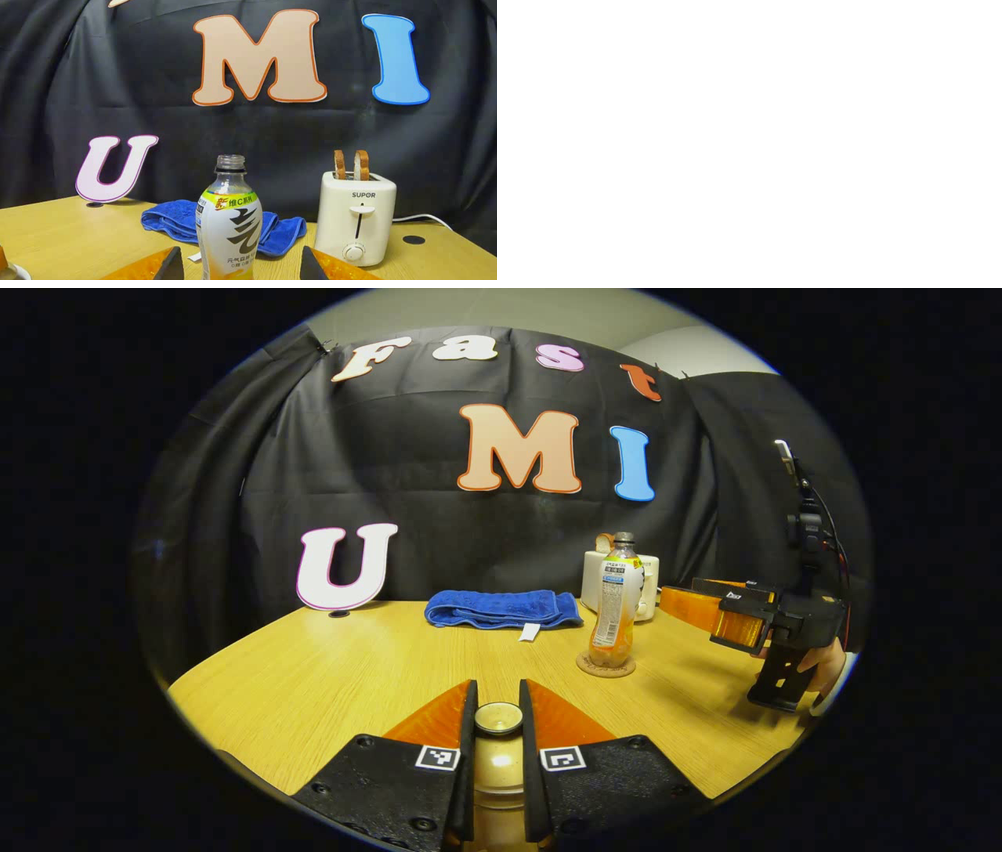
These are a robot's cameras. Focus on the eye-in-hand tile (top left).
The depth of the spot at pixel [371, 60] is 548 mm.
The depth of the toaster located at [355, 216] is 316 mm.
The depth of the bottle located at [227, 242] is 189 mm.
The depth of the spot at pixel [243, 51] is 657 mm.
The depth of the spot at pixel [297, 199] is 612 mm.
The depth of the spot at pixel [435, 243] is 350 mm.
